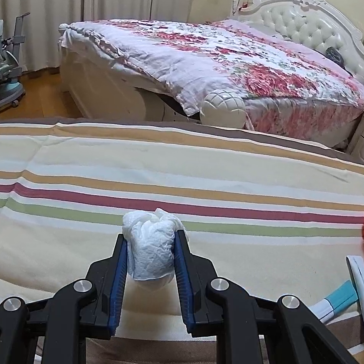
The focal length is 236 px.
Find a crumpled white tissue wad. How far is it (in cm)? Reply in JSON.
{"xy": [150, 255], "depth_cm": 11.0}
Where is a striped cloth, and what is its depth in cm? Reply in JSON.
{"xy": [70, 170], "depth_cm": 24.0}
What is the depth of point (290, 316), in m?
0.054
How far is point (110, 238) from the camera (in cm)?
18.5
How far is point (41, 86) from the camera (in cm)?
207.4
